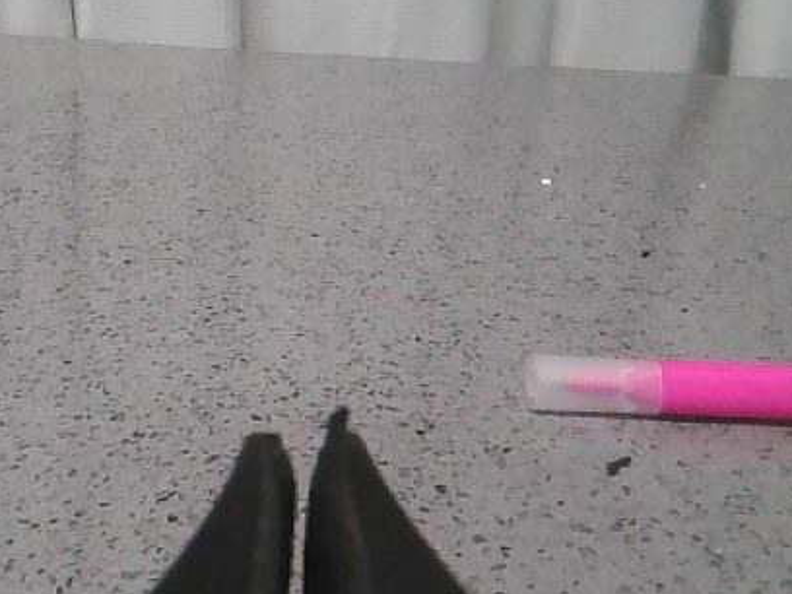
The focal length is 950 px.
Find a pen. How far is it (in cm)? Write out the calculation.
Position in the image: (569, 385)
Endpoints: (724, 416), (726, 362)
Size in pixels = √((726 - 724)² + (416 - 362)²) = 54 px
Physical size ≈ 1.5 cm
Distance from the camera = focal length · physical size / size in pixels = 950 · 1.5 / 54 = 26.4 cm
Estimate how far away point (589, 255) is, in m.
0.365
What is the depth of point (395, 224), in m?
0.382
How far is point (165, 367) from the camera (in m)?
0.282
